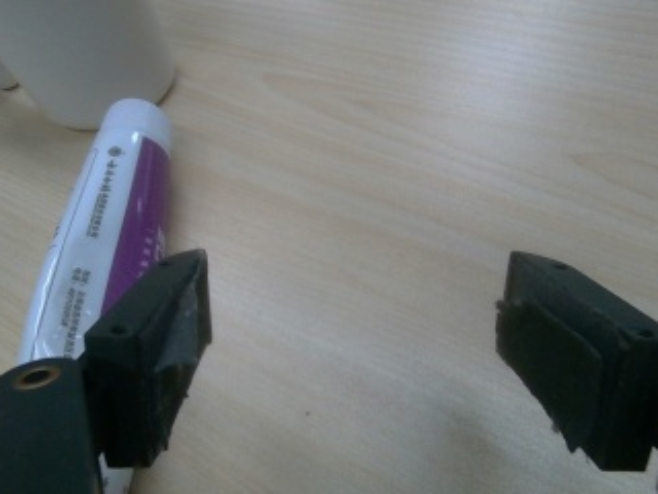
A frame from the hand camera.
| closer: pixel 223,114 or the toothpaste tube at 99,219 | the toothpaste tube at 99,219 |
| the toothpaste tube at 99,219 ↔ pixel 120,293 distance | 26 mm |
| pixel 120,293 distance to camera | 132 mm |
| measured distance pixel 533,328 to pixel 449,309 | 58 mm |
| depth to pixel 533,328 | 86 mm |
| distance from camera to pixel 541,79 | 203 mm |
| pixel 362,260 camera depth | 157 mm |
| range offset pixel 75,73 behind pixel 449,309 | 41 mm |
